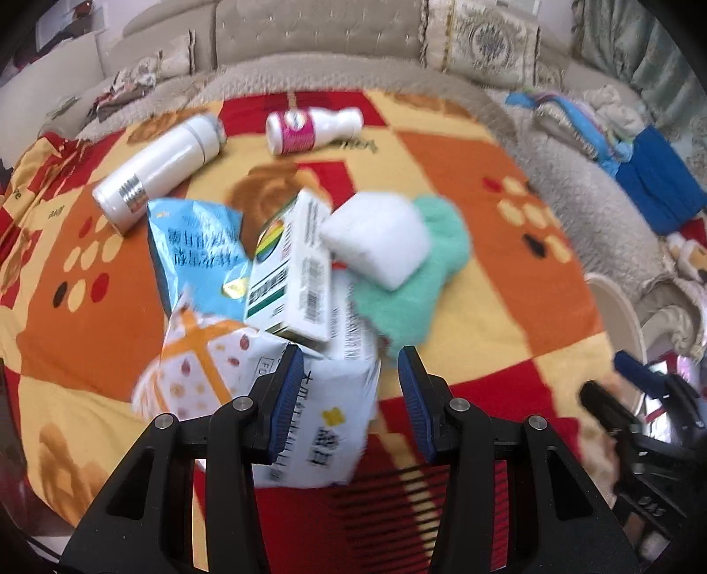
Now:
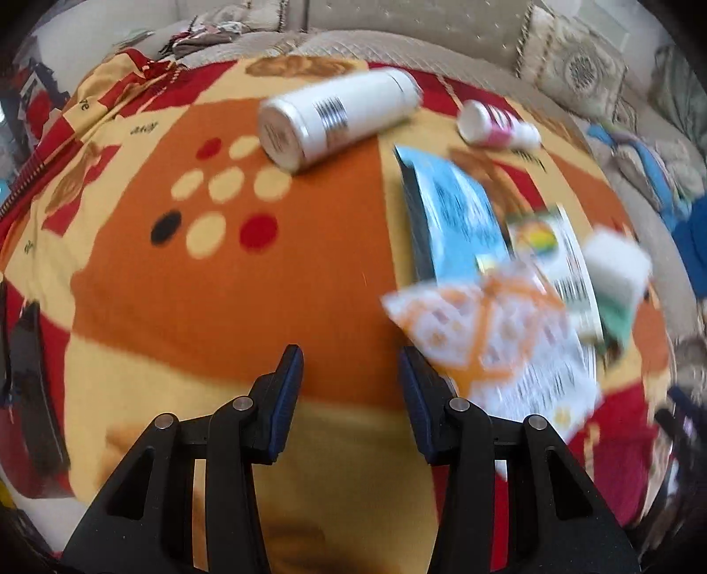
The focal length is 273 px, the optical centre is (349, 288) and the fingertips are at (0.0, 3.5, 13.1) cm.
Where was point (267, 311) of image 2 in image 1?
[98, 341]
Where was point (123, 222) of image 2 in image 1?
[41, 294]
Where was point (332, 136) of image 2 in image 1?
[134, 204]
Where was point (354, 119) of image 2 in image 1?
[151, 183]
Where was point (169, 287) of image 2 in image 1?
[60, 334]
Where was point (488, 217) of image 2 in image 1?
[229, 238]
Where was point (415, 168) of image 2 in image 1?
[151, 224]
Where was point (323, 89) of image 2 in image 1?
[136, 162]
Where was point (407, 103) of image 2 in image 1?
[205, 145]
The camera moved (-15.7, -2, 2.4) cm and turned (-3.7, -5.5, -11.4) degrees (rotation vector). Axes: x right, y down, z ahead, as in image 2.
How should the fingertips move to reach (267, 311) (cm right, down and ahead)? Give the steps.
Same point in image 1: (98, 341)
Lens distortion: too large to triangulate
Depth by eye ~ 15.3 cm
Right of the camera = (x - centre x) * depth / focal length = (267 - 349) * 15.3 / 273 = -4.6 cm
Down from the camera = (y - centre y) * depth / focal length = (311 - 288) * 15.3 / 273 = 1.3 cm
From the fingertips = (right, down, depth) - fingertips = (-4.6, 1.3, 15.3) - (0.0, 3.5, 13.1) = (-4.6, -2.2, 2.2) cm
Between the fingers? no
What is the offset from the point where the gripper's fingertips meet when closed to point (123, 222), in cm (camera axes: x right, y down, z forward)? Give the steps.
Same point in image 1: (41, 294)
Lens distortion: too large to triangulate
Depth by eye ~ 17.4 cm
Right of the camera ~ -20.1 cm
Down from the camera ~ -5.9 cm
From the fingertips = (right, down, depth) - fingertips = (-20.1, -5.9, 17.4) - (0.0, 3.5, 13.1) = (-20.1, -9.4, 4.3) cm
Between the fingers? no
